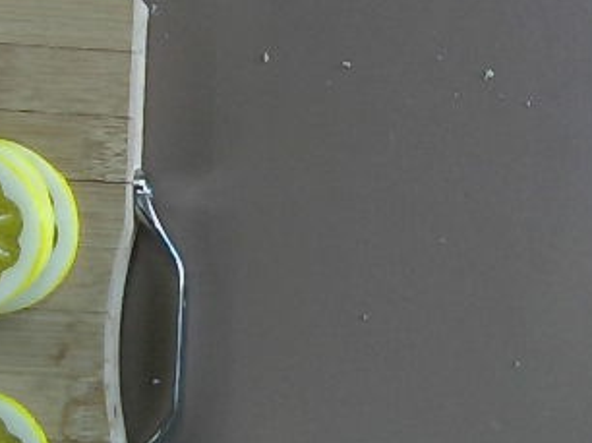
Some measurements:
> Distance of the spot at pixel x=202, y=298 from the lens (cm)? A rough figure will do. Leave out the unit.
33
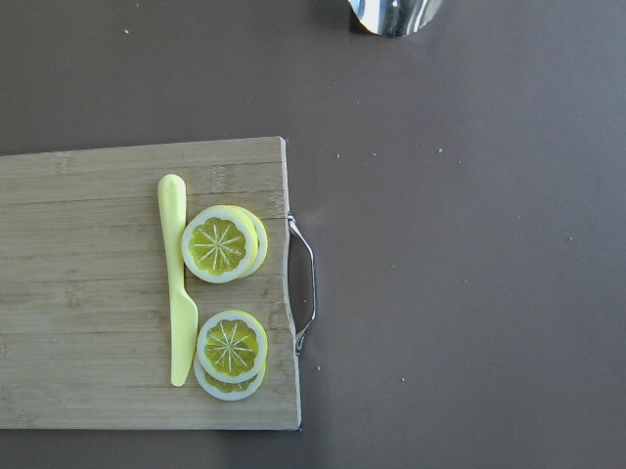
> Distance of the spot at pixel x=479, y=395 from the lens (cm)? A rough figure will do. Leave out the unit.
37
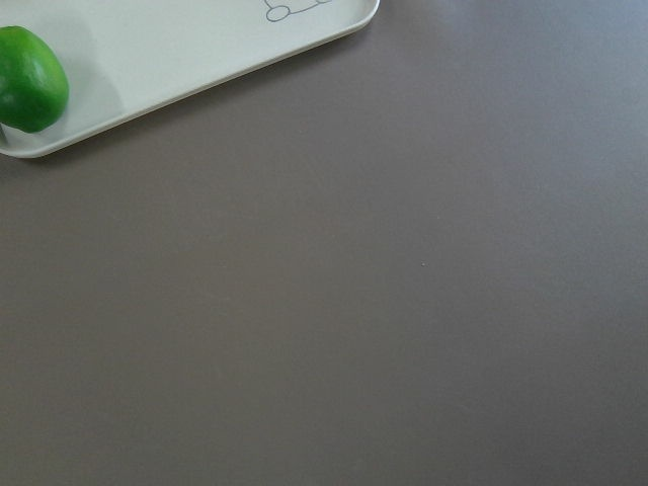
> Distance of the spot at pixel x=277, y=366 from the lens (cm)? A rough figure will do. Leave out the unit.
31
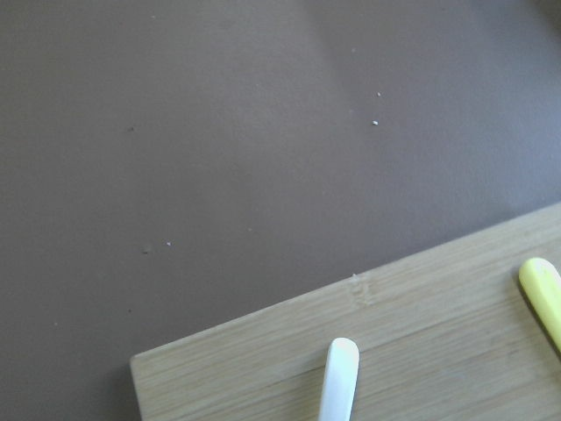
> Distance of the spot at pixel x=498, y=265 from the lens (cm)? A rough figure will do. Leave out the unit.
24
